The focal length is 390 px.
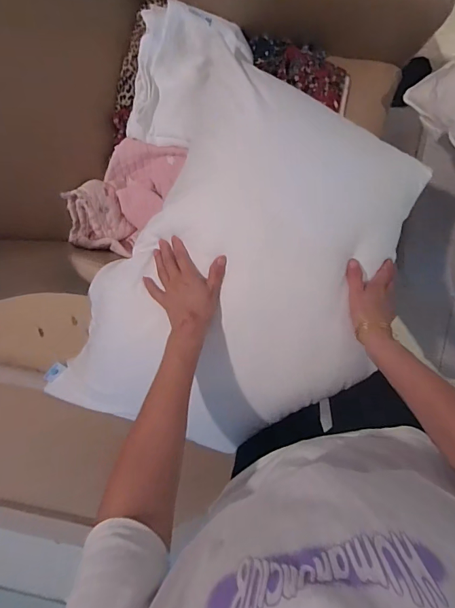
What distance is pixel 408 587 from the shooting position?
0.736 feet

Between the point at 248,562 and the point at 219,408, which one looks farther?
the point at 219,408

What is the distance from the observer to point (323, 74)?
676 mm

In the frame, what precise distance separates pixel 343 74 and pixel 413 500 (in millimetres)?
694

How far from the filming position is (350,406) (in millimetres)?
688

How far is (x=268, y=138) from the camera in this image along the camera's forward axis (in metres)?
0.543

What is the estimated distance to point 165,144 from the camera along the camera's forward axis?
27.50 inches

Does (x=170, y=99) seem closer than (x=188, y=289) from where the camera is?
No

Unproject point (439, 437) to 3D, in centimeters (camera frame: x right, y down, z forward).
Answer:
(21.1, 13.0, 40.5)

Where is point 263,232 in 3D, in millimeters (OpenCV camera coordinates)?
(50, -103, 536)

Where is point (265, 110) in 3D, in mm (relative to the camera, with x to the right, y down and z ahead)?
(56, -290, 549)

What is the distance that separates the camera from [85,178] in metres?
0.702

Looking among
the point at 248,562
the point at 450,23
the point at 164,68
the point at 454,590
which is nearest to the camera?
the point at 454,590

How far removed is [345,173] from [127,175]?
0.428 metres

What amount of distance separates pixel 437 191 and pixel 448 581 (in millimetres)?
1112

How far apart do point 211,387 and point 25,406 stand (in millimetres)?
1035

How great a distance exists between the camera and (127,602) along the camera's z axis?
287mm

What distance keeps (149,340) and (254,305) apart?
0.159 m

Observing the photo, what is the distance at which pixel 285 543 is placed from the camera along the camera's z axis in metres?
0.270

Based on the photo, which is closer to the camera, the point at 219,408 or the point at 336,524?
the point at 336,524

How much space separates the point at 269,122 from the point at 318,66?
24.0cm

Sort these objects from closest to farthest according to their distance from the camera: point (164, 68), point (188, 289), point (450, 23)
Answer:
point (188, 289) < point (164, 68) < point (450, 23)

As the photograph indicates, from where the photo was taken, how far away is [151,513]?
1.259 feet
